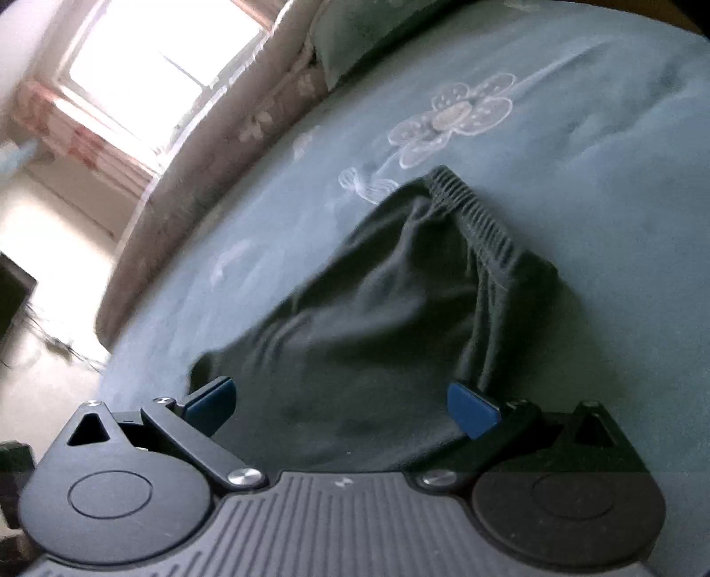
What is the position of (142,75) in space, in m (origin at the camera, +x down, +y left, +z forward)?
(-1.784, 1.573, 1.725)

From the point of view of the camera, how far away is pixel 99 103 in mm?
1746

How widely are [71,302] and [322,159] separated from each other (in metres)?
2.22

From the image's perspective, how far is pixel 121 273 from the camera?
1.11 metres

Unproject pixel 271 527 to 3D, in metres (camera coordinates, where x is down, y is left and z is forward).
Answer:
(0.036, 0.012, 0.044)

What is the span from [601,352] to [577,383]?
16mm

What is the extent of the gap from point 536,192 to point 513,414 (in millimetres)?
140

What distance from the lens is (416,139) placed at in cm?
29.1

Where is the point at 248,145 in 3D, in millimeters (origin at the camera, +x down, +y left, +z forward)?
(-438, 265, 800)

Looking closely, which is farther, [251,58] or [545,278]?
[251,58]

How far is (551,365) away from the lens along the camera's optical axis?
11.4cm

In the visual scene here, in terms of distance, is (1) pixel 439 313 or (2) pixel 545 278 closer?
(2) pixel 545 278

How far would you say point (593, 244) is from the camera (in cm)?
12.2

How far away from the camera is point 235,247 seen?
0.50 m

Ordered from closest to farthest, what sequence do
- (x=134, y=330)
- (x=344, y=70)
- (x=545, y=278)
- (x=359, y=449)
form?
(x=545, y=278) < (x=359, y=449) < (x=344, y=70) < (x=134, y=330)

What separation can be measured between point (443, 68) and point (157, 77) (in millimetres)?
2568

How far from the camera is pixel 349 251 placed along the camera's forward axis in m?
0.24

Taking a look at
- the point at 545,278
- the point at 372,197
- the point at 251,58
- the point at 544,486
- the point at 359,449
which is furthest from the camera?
the point at 251,58

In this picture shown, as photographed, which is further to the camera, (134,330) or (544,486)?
(134,330)

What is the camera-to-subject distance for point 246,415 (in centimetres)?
24.1

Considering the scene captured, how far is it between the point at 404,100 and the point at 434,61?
0.380ft

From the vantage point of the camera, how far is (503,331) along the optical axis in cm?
11.5

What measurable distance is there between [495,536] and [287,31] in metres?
0.94
